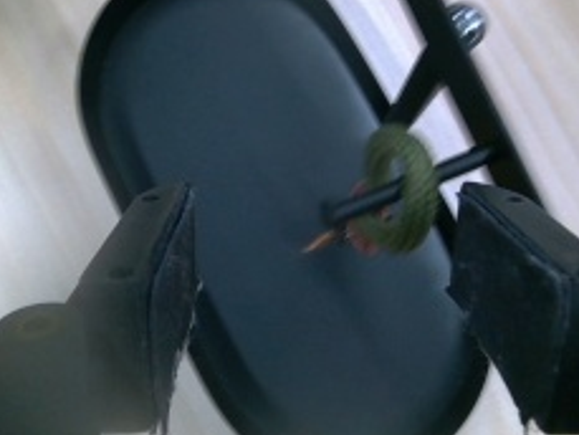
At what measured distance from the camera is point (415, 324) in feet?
1.009

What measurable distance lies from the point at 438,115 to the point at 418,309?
11.0cm

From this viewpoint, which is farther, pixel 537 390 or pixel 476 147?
pixel 476 147

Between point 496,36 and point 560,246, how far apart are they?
27.0 cm

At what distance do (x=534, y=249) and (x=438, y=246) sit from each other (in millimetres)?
235

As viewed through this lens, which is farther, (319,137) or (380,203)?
(319,137)

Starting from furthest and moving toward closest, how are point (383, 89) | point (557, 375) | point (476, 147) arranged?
point (383, 89)
point (476, 147)
point (557, 375)

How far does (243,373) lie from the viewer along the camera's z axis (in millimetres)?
313

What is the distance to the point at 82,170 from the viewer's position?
0.322 metres

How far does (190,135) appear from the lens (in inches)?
12.49

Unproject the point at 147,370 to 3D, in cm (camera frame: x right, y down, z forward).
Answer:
(-1.8, 1.9, 7.0)

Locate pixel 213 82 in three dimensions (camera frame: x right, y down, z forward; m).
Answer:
(-0.044, -0.079, 0.317)

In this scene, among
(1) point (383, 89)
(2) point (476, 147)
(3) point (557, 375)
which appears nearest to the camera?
(3) point (557, 375)

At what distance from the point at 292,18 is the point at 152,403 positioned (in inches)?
11.05

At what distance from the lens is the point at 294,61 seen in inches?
12.36

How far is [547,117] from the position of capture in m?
0.309

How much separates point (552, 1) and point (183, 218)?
11.92 inches

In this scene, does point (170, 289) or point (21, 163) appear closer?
point (170, 289)

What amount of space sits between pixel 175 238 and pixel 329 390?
0.813ft

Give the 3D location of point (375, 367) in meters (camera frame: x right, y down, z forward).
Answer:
(0.047, 0.083, 0.309)

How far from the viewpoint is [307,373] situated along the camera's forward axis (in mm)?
311

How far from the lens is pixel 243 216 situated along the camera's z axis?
1.032 feet

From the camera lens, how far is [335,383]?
0.310 meters
